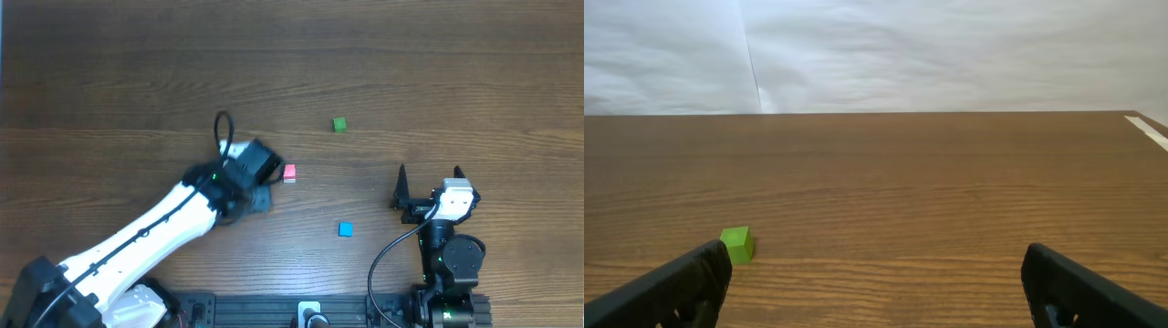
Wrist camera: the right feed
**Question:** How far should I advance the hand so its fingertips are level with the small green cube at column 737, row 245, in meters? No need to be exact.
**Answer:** About 0.12 m, forward only.

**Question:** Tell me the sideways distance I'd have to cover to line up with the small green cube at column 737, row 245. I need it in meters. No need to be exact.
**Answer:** Looks like 0.15 m to the left.

